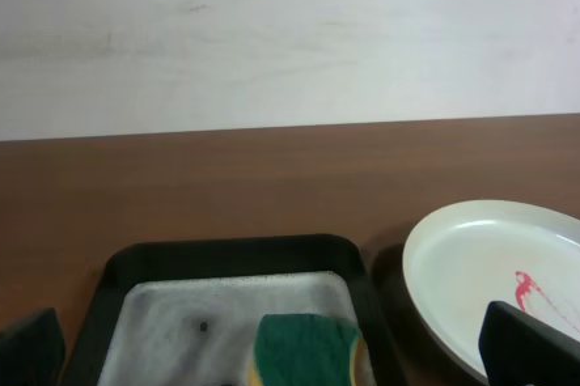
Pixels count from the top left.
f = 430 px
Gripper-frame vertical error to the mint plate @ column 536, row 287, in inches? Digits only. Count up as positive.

-5.8

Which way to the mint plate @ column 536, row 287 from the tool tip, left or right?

right

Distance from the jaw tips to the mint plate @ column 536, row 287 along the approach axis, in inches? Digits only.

7.3

